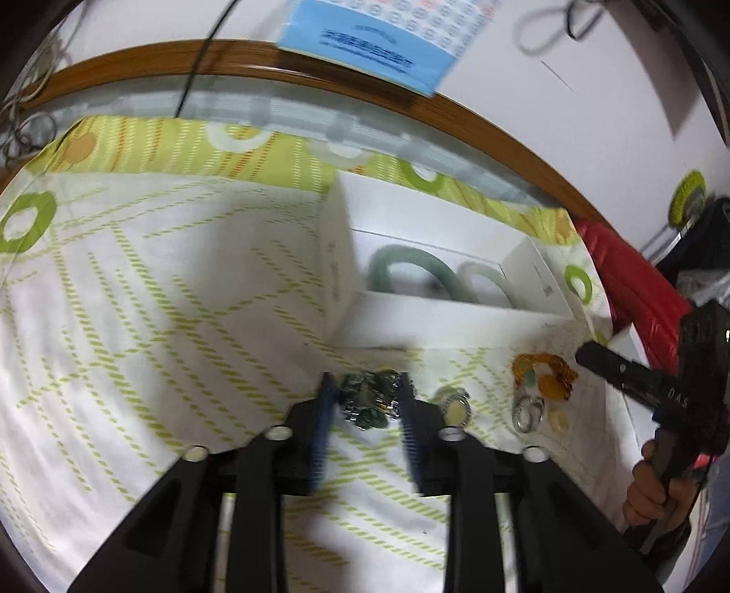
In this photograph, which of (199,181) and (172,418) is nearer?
(172,418)

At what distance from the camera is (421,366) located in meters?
0.154

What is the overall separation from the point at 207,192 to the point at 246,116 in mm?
169

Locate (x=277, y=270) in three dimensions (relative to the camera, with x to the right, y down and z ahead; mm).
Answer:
(-49, -22, 152)

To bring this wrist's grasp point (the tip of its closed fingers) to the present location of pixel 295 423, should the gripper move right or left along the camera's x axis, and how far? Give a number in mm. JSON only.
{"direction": "left", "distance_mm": 23}

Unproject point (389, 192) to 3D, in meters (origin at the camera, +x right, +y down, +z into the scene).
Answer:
(0.016, -0.077, 0.171)

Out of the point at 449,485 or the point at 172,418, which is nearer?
the point at 449,485

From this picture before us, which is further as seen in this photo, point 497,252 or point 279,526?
point 497,252

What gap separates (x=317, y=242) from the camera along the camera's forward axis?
178mm

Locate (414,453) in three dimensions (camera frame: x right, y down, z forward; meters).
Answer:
(0.015, 0.042, 0.074)

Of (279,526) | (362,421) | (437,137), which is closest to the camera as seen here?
(279,526)

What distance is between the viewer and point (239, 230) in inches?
6.12

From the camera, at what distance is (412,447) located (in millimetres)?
77

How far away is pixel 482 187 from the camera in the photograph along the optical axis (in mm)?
360

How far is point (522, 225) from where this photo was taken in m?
0.323

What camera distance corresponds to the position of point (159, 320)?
109 millimetres

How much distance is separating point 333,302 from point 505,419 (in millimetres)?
132

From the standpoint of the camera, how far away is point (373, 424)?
0.402 feet

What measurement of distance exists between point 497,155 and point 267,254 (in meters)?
0.304

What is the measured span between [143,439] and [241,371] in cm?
5.7

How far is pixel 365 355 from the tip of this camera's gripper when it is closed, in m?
0.018

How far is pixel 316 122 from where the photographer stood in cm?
27.1

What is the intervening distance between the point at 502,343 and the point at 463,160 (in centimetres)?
27.1

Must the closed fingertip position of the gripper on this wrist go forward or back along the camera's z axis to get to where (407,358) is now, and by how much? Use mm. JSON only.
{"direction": "forward", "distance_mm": 23}

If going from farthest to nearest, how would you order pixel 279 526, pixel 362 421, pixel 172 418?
pixel 362 421 > pixel 172 418 > pixel 279 526

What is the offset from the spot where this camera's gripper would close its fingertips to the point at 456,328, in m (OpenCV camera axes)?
(0.049, -0.025, 0.015)
